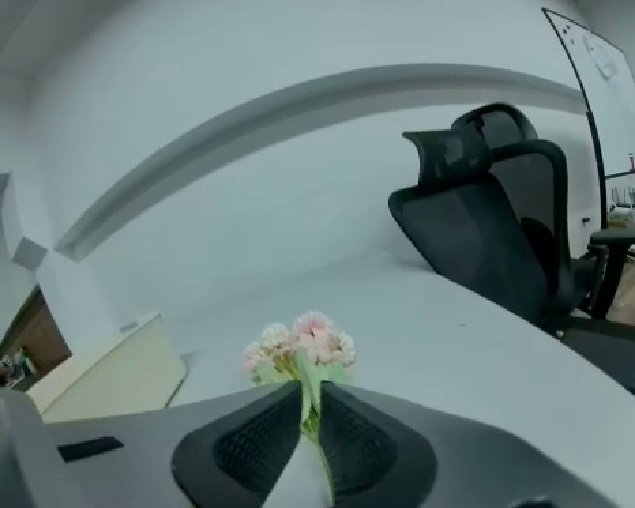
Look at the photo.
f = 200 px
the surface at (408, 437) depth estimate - 1.8in
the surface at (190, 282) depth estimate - 38.6in
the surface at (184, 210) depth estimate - 36.3in
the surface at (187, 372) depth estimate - 13.8in
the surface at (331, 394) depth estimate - 3.3in
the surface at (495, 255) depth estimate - 18.8in
